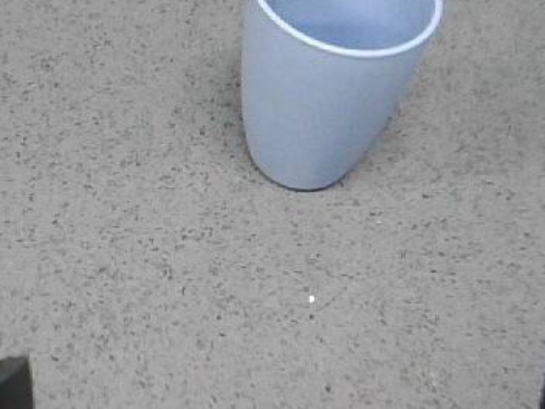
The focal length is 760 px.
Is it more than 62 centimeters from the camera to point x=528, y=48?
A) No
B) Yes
A)

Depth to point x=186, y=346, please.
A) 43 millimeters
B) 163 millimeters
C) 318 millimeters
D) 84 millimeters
C)

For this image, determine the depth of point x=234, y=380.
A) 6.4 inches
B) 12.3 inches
B)

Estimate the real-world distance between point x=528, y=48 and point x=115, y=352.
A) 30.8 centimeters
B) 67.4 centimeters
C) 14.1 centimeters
A)

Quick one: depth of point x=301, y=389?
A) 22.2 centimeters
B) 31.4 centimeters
B)

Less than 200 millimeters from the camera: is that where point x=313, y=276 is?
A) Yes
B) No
B)

